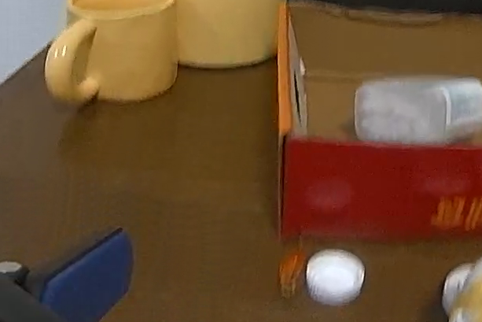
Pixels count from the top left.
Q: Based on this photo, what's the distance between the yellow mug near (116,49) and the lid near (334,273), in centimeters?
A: 25.5 centimeters
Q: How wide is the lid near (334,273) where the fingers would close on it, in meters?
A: 0.030 meters
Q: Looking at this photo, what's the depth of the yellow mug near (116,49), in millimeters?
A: 439 millimeters
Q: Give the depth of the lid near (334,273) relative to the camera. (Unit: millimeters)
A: 291 millimeters
